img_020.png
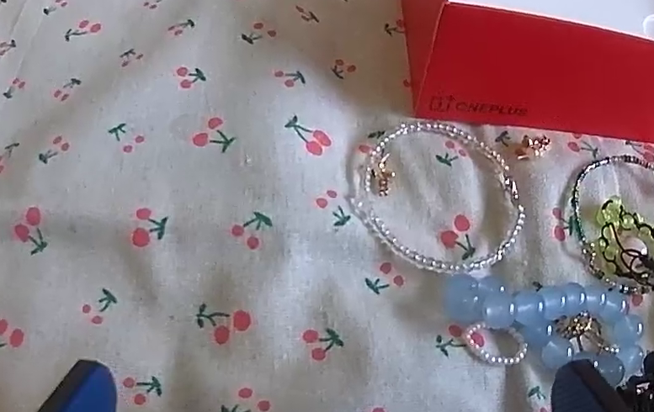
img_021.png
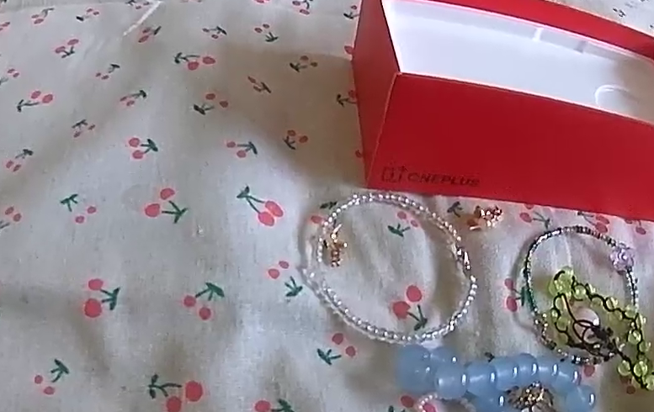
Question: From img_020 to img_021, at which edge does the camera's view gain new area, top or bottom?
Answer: top

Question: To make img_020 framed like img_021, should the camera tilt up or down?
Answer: up

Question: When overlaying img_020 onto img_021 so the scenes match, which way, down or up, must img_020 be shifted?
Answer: down

